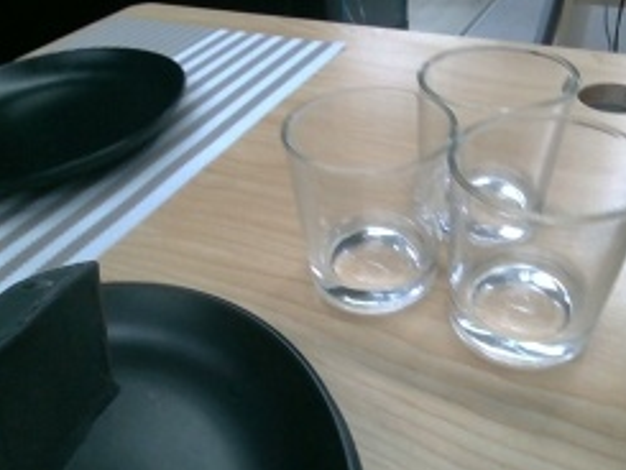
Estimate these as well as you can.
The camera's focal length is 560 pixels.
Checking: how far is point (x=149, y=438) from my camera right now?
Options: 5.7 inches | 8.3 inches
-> 8.3 inches
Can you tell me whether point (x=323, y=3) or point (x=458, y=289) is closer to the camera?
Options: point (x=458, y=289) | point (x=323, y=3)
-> point (x=458, y=289)
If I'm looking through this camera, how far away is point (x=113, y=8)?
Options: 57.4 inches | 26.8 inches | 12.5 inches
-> 57.4 inches
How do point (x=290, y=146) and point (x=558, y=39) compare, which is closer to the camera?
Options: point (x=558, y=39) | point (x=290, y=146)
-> point (x=290, y=146)
